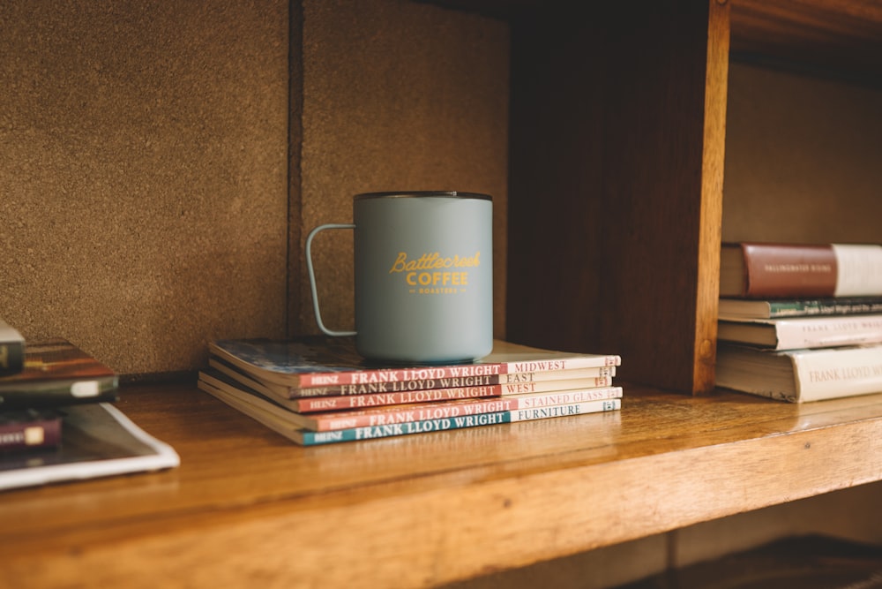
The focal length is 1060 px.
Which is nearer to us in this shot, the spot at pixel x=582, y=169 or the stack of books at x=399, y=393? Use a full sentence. Of the spot at pixel x=582, y=169 and the stack of books at x=399, y=393, the lower depth value goes to the stack of books at x=399, y=393.
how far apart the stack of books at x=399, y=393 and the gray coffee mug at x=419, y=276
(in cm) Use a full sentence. The vector from the stack of books at x=399, y=393 to the gray coffee mug at x=419, y=276 has a length of 7.3 cm.
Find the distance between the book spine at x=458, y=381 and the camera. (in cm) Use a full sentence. In this image, the depth of the book spine at x=458, y=381 is roughly 61.7 cm.
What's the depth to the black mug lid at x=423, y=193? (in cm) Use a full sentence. The camera sees the black mug lid at x=423, y=193 at a depth of 62.1 cm.
